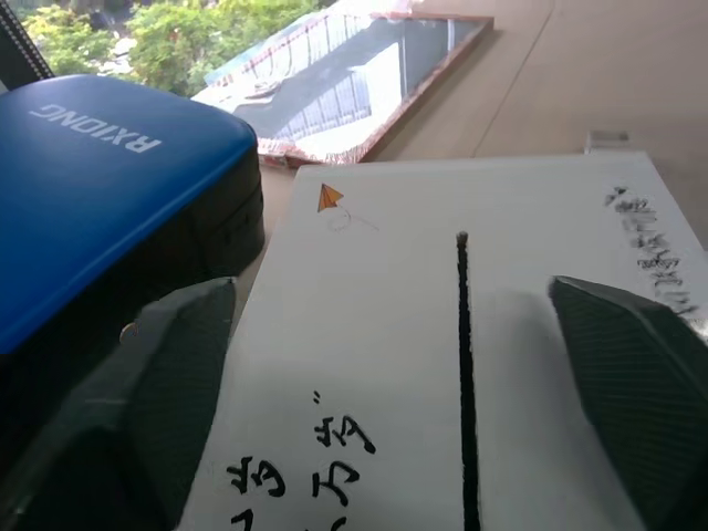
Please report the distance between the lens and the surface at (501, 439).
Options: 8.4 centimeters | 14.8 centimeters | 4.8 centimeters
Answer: 8.4 centimeters
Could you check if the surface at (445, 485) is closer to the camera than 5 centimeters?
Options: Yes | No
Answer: No
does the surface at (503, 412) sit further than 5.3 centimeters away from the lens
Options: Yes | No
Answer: Yes
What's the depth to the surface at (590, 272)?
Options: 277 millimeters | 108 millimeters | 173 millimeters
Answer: 108 millimeters
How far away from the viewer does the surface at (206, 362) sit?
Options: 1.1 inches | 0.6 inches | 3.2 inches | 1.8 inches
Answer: 3.2 inches
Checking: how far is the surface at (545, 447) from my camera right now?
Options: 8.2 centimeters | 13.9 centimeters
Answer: 8.2 centimeters
